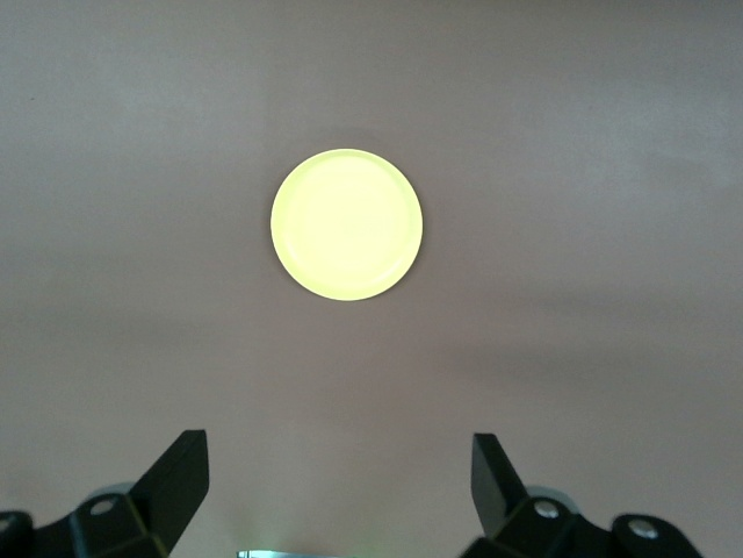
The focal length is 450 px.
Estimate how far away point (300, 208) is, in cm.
55.4
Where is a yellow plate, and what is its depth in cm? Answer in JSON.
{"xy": [346, 220], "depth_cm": 55.9}
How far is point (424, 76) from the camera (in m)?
0.524
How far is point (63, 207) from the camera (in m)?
0.561
